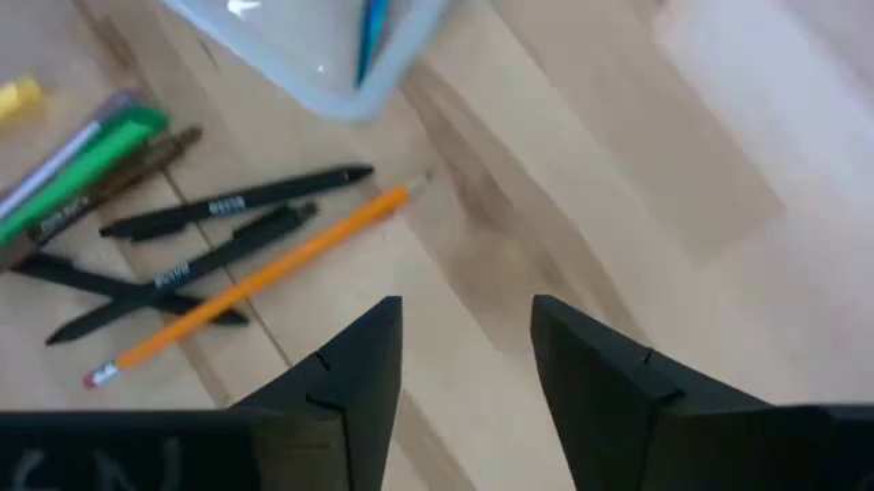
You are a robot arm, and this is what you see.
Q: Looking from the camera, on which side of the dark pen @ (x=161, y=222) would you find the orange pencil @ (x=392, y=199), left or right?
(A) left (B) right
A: B
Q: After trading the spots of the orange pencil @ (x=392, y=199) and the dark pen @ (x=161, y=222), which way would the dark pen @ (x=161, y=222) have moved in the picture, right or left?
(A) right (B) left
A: A
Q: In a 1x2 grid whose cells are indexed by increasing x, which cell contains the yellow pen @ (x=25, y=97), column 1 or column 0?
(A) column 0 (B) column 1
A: A
